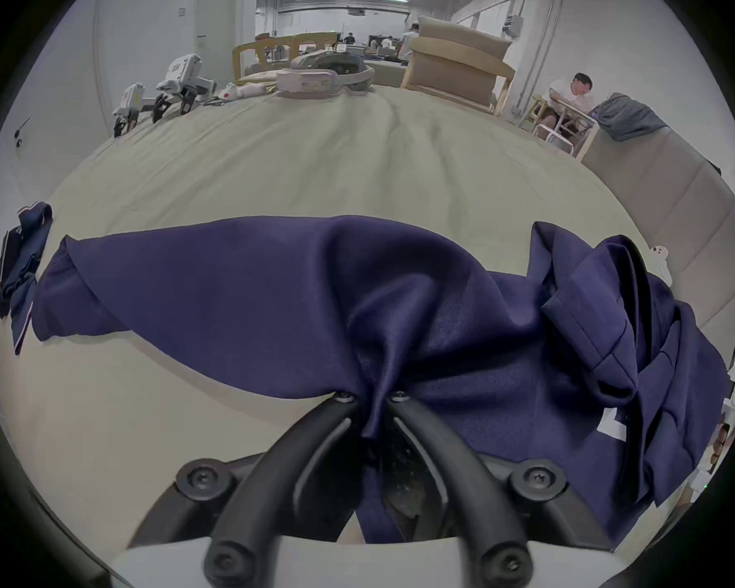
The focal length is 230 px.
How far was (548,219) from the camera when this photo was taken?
21.8cm

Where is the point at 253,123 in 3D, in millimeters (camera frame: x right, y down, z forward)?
(-177, -260, 269)

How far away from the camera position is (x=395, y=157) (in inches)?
8.88

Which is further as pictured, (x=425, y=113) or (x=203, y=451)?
(x=425, y=113)

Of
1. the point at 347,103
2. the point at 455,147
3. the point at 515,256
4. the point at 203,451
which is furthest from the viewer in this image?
the point at 347,103

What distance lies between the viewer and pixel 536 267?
0.510 feet

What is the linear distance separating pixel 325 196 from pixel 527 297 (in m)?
0.17

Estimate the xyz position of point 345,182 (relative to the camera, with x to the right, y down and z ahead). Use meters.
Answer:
(-0.020, -0.097, 0.188)

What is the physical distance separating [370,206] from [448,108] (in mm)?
561

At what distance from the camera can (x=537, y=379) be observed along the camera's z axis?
0.360 feet

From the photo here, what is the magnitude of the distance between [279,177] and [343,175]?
0.06m

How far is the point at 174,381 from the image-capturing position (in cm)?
9.3

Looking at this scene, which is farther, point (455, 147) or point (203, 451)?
point (455, 147)

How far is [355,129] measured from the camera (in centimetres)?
26.2

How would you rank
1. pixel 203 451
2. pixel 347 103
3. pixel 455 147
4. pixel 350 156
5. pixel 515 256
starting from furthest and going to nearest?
pixel 347 103 → pixel 455 147 → pixel 350 156 → pixel 515 256 → pixel 203 451

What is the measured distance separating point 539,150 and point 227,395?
0.75 meters

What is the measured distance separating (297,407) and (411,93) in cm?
80.5

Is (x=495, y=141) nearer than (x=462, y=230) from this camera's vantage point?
No

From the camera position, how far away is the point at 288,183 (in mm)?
181

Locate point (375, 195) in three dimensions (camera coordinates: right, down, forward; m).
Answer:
(0.007, -0.082, 0.183)

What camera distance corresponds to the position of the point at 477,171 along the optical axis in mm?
245

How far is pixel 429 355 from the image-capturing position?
11.2cm

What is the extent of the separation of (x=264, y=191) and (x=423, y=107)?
46.4 centimetres
